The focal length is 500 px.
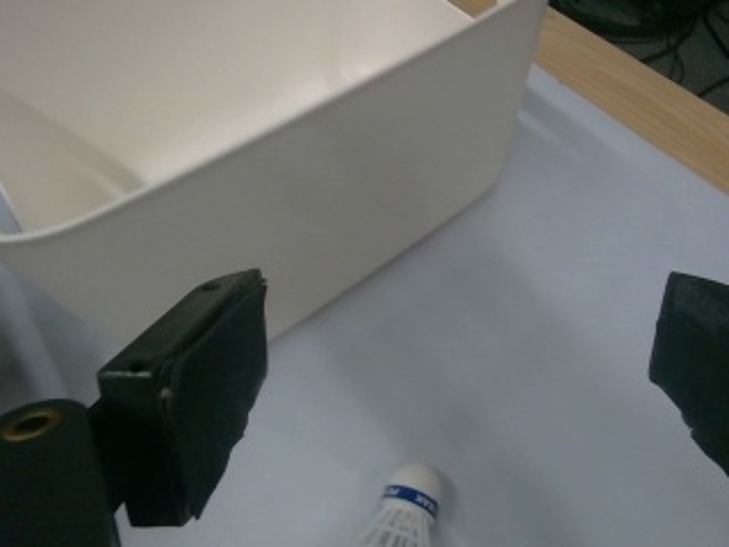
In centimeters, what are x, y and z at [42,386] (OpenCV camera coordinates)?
(-17.3, 6.1, 28.2)

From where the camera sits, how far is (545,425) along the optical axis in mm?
247

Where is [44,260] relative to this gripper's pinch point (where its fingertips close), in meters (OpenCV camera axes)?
(-0.112, -0.010, 0.041)

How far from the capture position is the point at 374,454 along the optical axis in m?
0.247

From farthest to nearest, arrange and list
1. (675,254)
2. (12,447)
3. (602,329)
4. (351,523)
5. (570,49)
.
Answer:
(570,49), (675,254), (602,329), (351,523), (12,447)

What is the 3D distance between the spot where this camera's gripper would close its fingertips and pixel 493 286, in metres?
0.188

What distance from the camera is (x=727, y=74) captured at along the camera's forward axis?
128.7 centimetres

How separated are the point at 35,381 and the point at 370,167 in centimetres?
22.1

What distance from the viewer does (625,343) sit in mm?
265

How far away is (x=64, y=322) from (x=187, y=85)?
16.4 cm

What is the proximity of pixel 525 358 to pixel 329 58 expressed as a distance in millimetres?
262

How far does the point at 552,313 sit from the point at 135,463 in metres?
0.252

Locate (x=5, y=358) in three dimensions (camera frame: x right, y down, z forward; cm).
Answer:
(-19.9, 4.8, 29.3)

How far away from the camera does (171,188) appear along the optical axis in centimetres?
15.3

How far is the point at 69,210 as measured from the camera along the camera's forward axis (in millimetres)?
286

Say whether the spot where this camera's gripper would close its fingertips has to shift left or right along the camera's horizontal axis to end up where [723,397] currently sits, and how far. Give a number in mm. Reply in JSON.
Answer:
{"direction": "right", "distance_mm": 36}

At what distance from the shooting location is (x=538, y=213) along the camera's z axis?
0.314 metres

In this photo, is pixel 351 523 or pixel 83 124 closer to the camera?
pixel 351 523

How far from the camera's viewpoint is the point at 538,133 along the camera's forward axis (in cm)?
35.0

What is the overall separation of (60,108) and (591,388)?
1.094 ft

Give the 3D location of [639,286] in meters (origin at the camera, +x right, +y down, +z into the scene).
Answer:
(0.165, 0.008, 0.282)

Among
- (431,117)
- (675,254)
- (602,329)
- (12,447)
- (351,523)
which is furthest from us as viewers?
(675,254)

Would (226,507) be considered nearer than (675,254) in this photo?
Yes

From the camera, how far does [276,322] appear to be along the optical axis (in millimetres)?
261

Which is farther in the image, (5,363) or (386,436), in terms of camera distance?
(5,363)

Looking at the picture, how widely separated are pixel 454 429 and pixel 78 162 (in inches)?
10.70

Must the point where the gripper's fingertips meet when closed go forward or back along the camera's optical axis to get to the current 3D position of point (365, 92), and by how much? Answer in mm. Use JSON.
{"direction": "forward", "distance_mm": 61}
